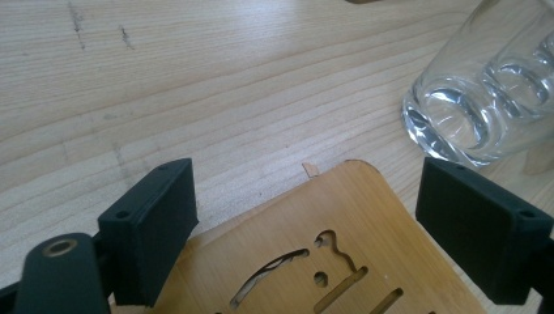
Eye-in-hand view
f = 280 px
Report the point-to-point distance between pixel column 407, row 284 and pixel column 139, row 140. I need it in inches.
As the crow flies, pixel column 407, row 284 to pixel column 139, row 140 is 5.2 inches.
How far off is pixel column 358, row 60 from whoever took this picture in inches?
The estimated depth of pixel column 358, row 60 from the camera is 7.4 inches.
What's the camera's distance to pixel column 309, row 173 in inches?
Pixel column 309, row 173 is at a depth of 5.5 inches.
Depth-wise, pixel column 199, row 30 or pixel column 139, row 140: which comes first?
Comparing how far pixel column 199, row 30 and pixel column 139, row 140 are from the camera, the nearer is pixel column 139, row 140.
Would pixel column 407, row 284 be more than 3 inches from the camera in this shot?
Yes
